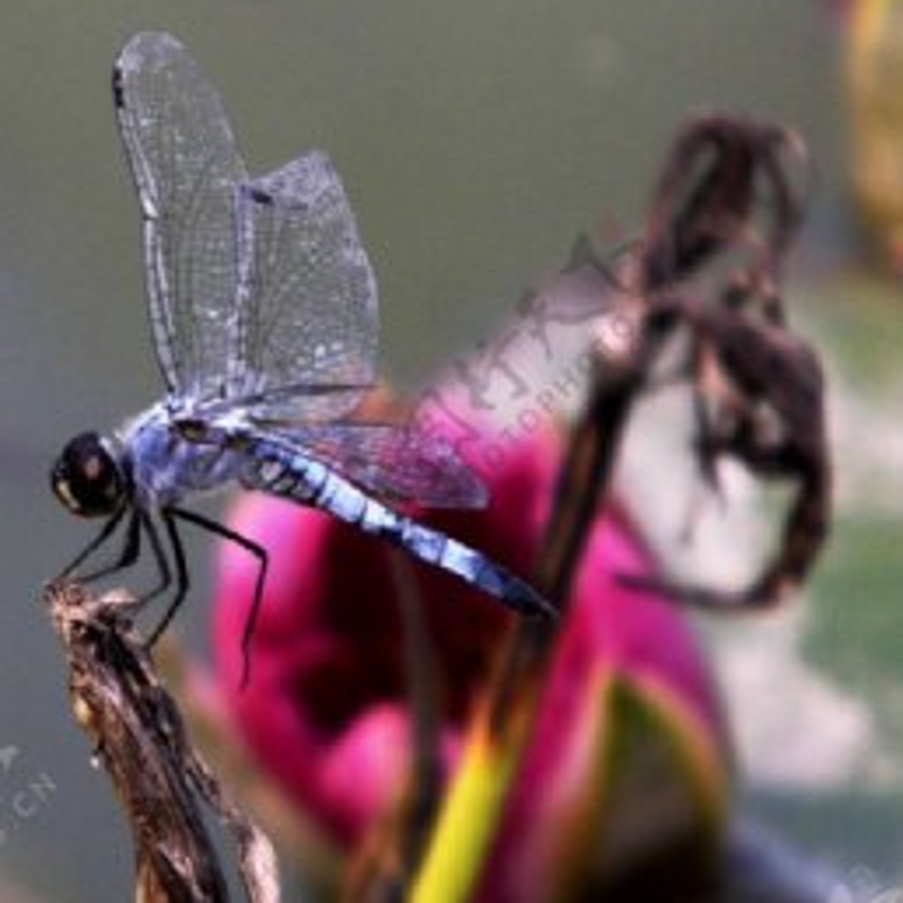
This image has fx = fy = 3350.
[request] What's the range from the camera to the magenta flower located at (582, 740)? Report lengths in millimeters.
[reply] Roughly 392 mm.
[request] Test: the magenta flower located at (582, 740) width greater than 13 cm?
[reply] No.
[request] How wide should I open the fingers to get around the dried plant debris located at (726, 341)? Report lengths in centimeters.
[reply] 2.2 cm wide.
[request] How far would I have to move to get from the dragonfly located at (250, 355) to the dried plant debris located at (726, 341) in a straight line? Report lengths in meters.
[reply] Around 0.056 m, point to point.
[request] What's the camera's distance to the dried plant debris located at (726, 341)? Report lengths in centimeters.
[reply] Around 36.1 cm.
